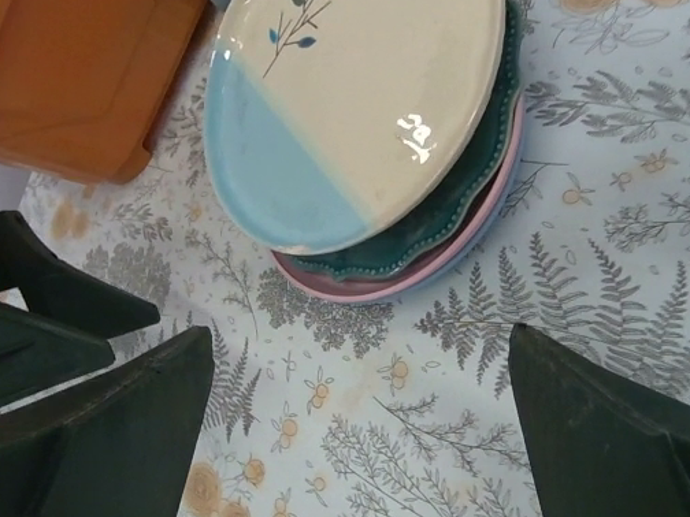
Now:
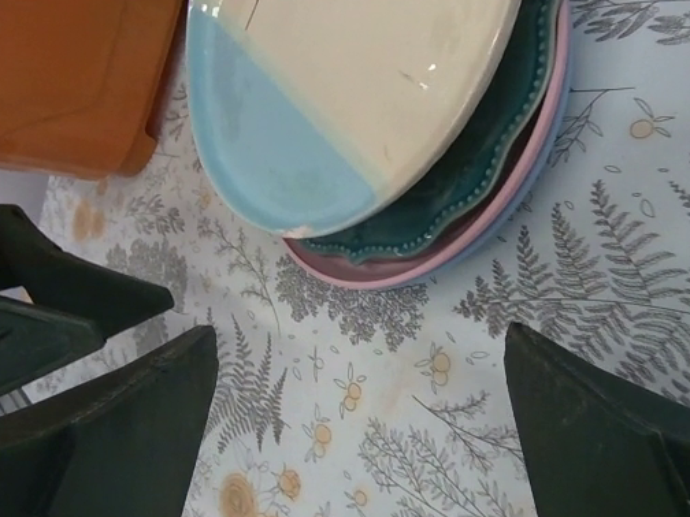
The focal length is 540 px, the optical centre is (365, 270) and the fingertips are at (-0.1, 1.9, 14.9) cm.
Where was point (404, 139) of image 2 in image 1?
[393, 185]
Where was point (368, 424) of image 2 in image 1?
[332, 420]
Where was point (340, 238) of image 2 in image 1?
[326, 258]
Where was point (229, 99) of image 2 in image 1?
[241, 132]
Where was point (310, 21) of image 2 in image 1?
[322, 81]
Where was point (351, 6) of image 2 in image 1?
[358, 76]
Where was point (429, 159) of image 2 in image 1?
[412, 203]
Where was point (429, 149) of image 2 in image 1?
[413, 196]
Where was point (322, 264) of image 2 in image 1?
[306, 279]
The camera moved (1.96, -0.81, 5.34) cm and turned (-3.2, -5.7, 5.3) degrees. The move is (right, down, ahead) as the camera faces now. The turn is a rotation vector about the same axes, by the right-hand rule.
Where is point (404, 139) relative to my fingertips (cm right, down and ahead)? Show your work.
Match in image 1: (393, 185)
Lens distortion: small
With the camera's turn undone = (393, 185) rotated by (3.2, 5.7, -5.3) degrees = (438, 148)
Disparity in x = 438 − 404 = 34 px
Pixels from centre = 438 − 365 = 73 px
Depth = (focal length × move right − pixels from centre × move ahead) / disparity = (540 × 1.96 − 73 × 5.34) / 34 = (1058.4 − 389.82) / 34 = 668.58 / 34 = 19.7 cm
Right of the camera = (x − centre x) × depth / focal length = (404 − 365) × 19.7 / 540 = 1.4 cm
Down from the camera = (y − centre y) × depth / focal length = (139 − 270) × 19.7 / 540 = -4.8 cm
From the fingertips = (right, down, depth) − fingertips = (1.4, -4.8, 19.7) − (-0.1, 1.9, 14.9) = (1.5, -6.7, 4.8) cm
Between the fingers? no
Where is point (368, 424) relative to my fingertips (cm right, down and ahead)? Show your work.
Match in image 1: (332, 420)
Lens distortion: small
With the camera's turn undone = (332, 420) rotated by (3.2, 5.7, -5.3) degrees = (398, 388)
Disparity in y = 388 − 424 = -36 px
Pixels from centre = 388 − 270 = 118 px
Depth = (focal length × move down − pixels from centre × move ahead) / disparity = (540 × (-0.81) − 118 × 5.34) / (-36) = (-437.4 − 630.12) / (-36) = -1067.52 / (-36) = 29.7 cm
Right of the camera = (x − centre x) × depth / focal length = (368 − 365) × 29.7 / 540 = 0.2 cm
Down from the camera = (y − centre y) × depth / focal length = (424 − 270) × 29.7 / 540 = 8.5 cm
From the fingertips = (right, down, depth) − fingertips = (0.2, 8.5, 29.7) − (-0.1, 1.9, 14.9) = (0.3, 6.6, 14.8) cm
Between the fingers? no
